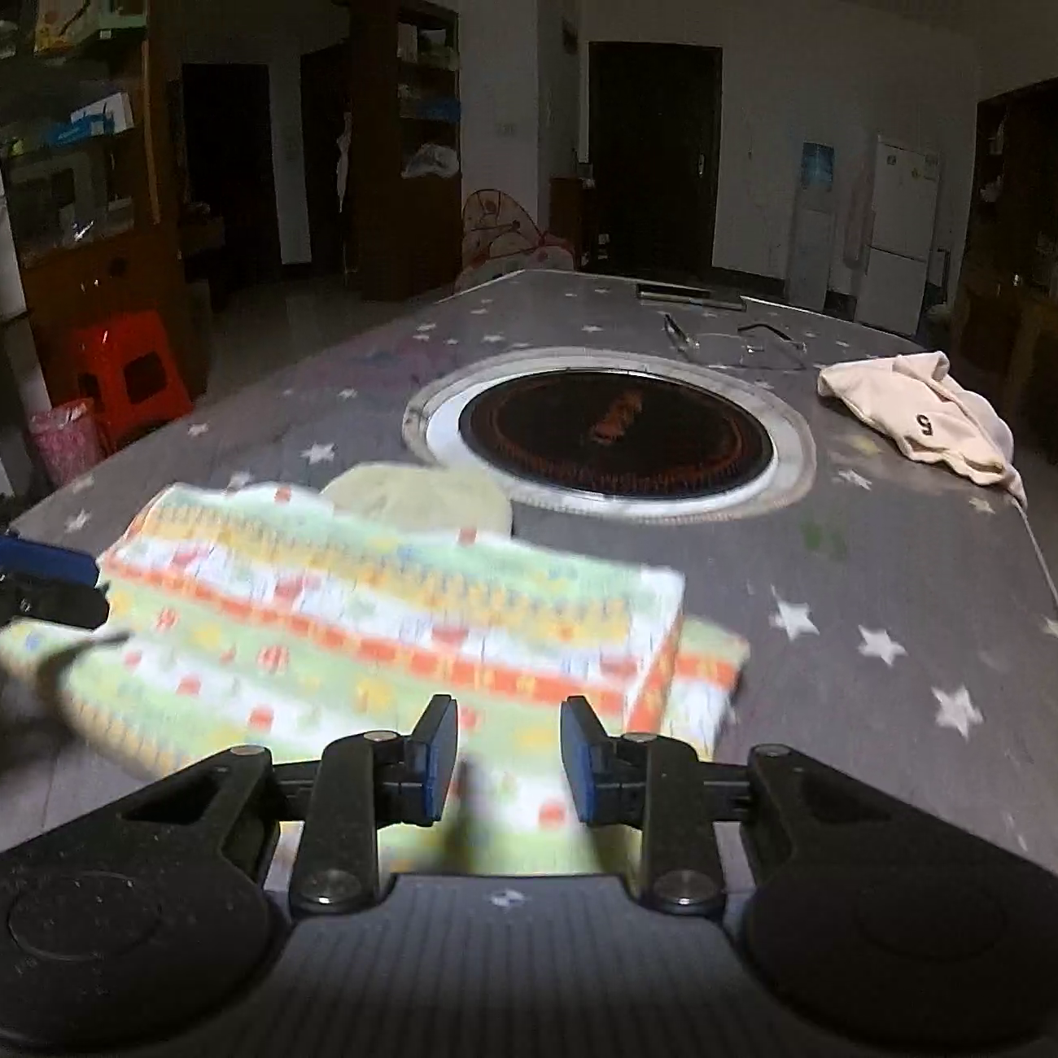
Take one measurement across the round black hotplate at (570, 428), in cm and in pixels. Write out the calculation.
Real span ≈ 23.8 cm
Edges: (460, 415), (772, 454)
Span in pixels = √((772 − 460)² + (454 − 415)²) = 314 px
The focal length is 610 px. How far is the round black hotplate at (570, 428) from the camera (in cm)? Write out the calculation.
Depth = focal length × real span / span in pixels = 610 × 23.8 / 314 = 46.2 cm
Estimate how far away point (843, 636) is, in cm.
25.2
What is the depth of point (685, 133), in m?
3.606
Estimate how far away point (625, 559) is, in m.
0.301
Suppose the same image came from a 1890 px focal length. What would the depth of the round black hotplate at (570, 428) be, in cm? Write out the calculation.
Depth = focal length × real span / span in pixels = 1890 × 23.8 / 314 = 143.3 cm
